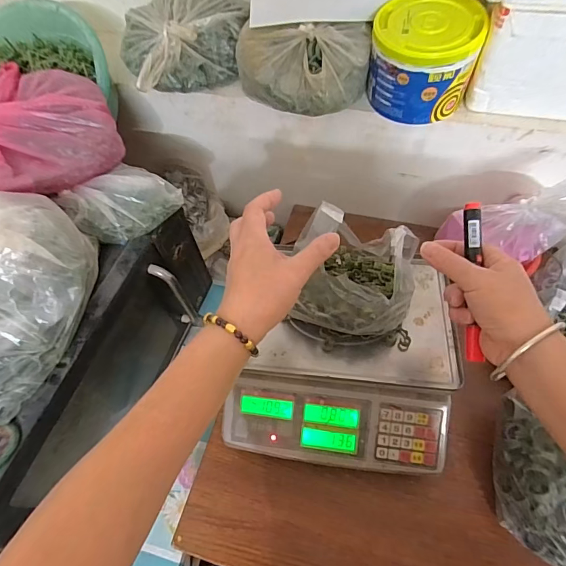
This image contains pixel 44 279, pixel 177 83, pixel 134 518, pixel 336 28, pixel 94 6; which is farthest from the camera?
pixel 94 6

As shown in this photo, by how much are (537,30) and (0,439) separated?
0.733 m

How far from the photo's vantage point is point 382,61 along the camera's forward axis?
1.646 feet

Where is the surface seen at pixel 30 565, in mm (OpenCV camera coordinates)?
(-139, 156, 212)

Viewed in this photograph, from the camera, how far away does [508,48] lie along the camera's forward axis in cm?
46.6

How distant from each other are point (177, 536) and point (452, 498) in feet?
1.173

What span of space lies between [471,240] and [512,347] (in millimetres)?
112

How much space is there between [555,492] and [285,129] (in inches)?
23.76

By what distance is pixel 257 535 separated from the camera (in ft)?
1.611

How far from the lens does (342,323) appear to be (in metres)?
0.445

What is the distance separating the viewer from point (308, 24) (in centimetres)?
52.1

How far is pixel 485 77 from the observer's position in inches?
19.83

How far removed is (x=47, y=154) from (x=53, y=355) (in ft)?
0.834

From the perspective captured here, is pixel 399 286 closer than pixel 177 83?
Yes

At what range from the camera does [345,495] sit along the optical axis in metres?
0.505

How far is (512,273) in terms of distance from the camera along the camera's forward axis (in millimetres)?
319

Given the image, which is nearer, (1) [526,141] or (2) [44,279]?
(2) [44,279]

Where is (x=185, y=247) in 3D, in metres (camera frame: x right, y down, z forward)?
(-0.155, -0.057, 0.612)

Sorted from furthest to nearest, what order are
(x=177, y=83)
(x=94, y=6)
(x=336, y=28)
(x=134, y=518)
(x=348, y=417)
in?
(x=94, y=6), (x=177, y=83), (x=336, y=28), (x=348, y=417), (x=134, y=518)

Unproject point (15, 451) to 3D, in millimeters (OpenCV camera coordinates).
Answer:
(-268, 169, 386)

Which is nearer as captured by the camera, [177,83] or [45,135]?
[45,135]

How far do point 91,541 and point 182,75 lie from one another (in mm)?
596

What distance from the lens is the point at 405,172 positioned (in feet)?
2.123
